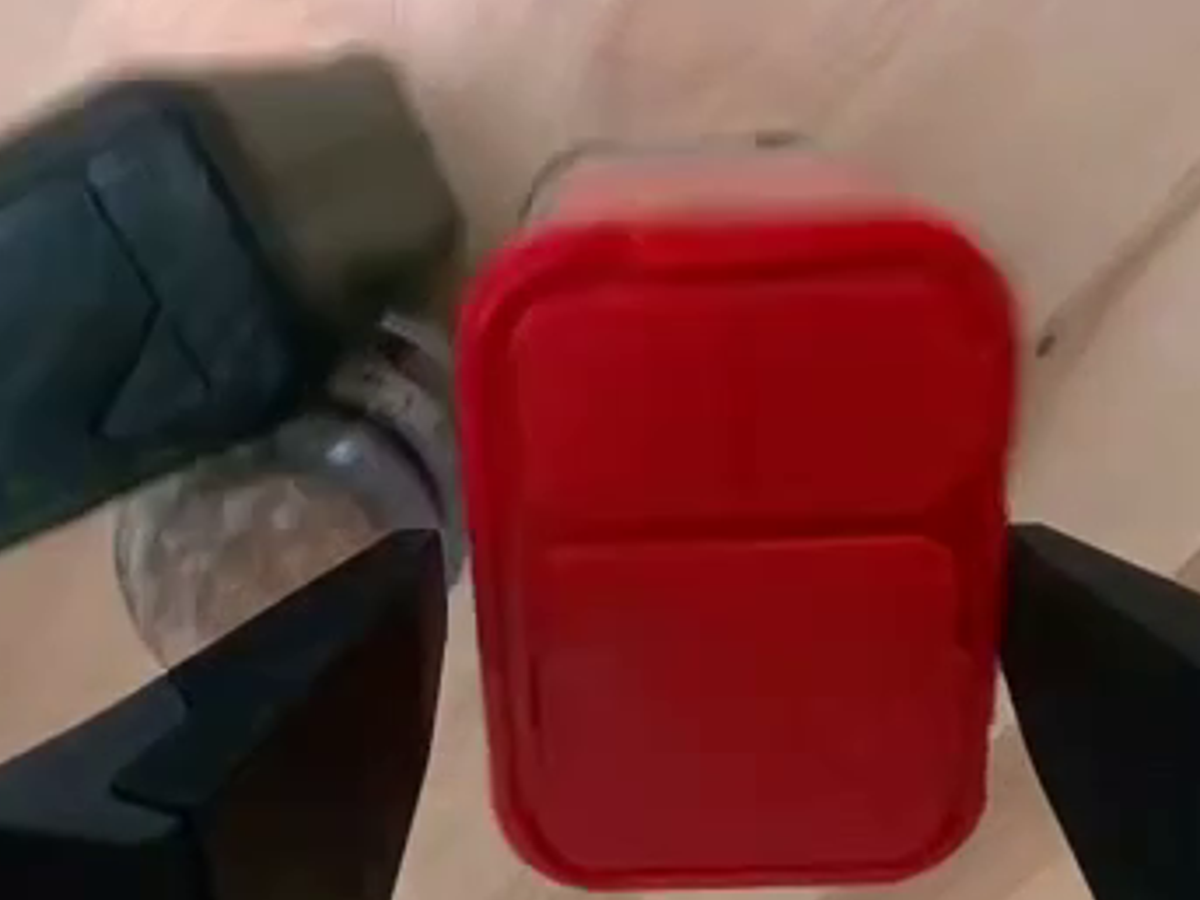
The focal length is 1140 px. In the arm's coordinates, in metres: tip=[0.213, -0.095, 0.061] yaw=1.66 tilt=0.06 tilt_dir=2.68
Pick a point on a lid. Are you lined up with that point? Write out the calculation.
Lid: pixel (739, 372)
Going straight down, the gripper lands at: (702, 584)
Gap right in the picture ≈ 0.002 m
Gap up in the picture ≈ 0.024 m
Picture right, in the arm's axes = (cos(yaw), sin(yaw)) = (cos(1.66), sin(1.66)) = (-0.089, 0.996)
Picture up, in the arm's axes = (-sin(yaw), cos(yaw)) = (-0.996, -0.089)
Move = gap right × picture right + gap up × picture up = 0.002 × (-0.089, 0.996) + 0.024 × (-0.996, -0.089) = (-0.024, 0.000) m
Target = tip + move = (0.213, -0.095) + (-0.024, 0.000) = (0.189, -0.095) m
Length of the move = √((-0.024)² + 0.000²) = 0.024 m
Lined up (within 0.02 m)? 0.024 ≥ 0.02, so no
